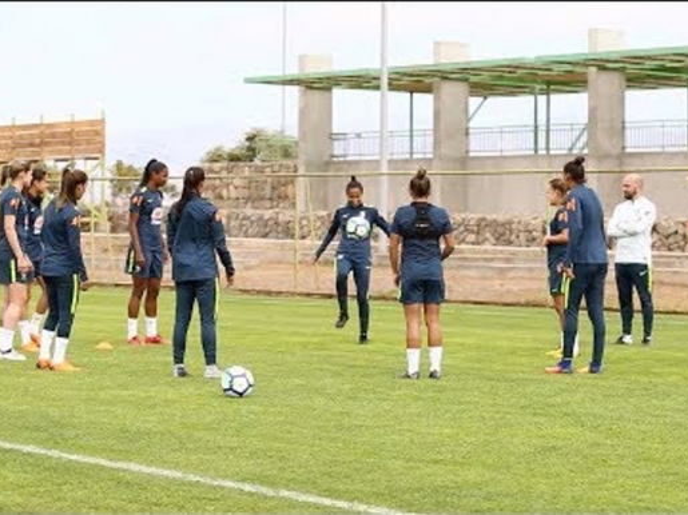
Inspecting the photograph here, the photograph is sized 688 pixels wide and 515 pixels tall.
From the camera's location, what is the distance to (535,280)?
35.5 metres

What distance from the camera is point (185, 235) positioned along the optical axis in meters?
15.2

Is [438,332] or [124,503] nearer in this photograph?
[124,503]

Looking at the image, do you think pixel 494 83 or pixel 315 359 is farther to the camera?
pixel 494 83

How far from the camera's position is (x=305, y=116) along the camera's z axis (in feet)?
194

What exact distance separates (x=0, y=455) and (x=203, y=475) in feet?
4.69

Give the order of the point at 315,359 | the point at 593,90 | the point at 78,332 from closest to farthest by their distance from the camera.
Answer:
1. the point at 315,359
2. the point at 78,332
3. the point at 593,90

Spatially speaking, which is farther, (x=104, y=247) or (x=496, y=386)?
(x=104, y=247)

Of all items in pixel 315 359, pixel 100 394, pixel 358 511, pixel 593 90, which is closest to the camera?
pixel 358 511

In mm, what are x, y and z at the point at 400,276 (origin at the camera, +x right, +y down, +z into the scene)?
(470, 162, 15462)

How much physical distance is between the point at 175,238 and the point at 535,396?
330 centimetres

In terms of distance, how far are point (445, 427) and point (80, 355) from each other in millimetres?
6671

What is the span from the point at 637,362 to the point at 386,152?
24805 millimetres

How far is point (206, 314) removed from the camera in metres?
15.2

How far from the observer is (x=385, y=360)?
58.2 feet

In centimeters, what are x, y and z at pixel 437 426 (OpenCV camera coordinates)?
(62, 112, 1225)

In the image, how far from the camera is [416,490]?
31.5ft

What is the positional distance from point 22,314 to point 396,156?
3960 cm

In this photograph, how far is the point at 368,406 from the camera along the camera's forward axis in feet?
44.2

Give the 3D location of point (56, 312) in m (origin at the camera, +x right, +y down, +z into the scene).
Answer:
(-2.49, 0.48, 16.09)

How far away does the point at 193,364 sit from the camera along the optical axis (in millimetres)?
16955

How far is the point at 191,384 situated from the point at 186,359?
2.63m

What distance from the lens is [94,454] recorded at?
10.9 m
